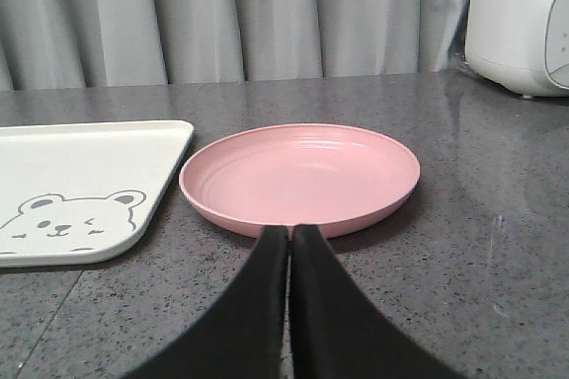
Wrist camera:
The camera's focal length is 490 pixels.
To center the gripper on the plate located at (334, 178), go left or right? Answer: right
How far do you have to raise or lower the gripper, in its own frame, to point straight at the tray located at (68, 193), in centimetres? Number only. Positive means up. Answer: -12.8
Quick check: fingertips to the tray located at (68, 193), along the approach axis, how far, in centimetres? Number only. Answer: 28.7
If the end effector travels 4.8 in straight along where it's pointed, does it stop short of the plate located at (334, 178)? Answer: Yes
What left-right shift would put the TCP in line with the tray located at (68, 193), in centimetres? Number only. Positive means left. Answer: +19.2
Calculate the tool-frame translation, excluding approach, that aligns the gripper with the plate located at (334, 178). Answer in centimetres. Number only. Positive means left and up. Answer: [-4.1, -11.6]
